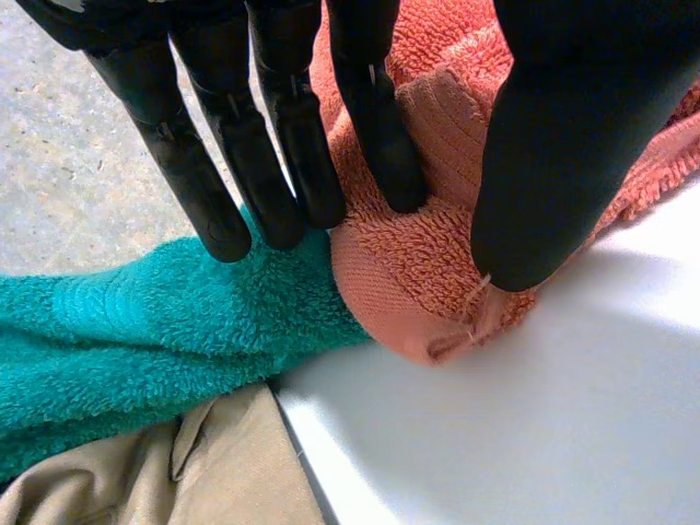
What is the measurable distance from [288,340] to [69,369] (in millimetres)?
74

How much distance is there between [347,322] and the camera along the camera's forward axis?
139mm

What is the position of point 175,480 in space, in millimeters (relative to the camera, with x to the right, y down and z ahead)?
(-68, 83, 164)

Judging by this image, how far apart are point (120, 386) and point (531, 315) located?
12.8cm

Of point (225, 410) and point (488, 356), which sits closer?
point (488, 356)

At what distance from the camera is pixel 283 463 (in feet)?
0.36

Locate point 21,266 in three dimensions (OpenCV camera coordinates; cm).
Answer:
(-35.8, 0.0, 46.2)

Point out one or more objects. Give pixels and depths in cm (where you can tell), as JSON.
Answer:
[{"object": "green towel", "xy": [143, 327], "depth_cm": 14.3}, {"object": "beige garment", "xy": [197, 469]}]

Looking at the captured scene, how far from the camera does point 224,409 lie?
0.16 metres

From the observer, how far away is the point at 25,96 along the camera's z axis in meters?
0.43

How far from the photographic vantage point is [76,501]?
5.62 inches

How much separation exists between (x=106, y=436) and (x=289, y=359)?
70 mm

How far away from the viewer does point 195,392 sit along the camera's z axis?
145 mm

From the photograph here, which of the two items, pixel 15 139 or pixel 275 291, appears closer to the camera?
pixel 275 291

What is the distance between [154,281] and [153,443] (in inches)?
2.66

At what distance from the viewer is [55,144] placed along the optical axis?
453 millimetres

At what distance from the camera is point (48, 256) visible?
47.0cm
